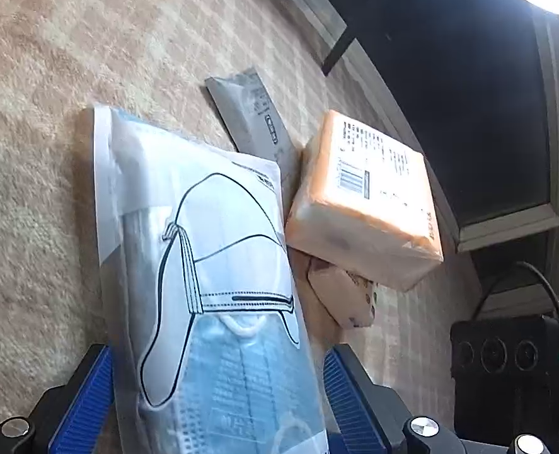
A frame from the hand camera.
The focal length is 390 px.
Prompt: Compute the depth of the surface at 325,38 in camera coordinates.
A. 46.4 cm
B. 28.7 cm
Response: A

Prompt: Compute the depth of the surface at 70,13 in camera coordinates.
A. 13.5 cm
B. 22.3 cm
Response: A

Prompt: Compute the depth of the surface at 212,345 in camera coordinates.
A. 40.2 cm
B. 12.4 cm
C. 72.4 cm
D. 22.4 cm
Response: B

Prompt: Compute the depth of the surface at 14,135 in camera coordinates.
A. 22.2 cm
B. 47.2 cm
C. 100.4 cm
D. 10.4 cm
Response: D

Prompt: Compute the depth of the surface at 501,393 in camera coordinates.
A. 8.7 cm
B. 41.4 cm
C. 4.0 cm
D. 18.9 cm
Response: D

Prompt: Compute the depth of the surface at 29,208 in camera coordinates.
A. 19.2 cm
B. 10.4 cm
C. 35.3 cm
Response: B

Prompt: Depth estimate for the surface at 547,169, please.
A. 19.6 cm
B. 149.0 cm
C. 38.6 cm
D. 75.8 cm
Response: D

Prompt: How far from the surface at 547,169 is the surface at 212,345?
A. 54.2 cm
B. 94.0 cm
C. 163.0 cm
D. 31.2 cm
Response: B

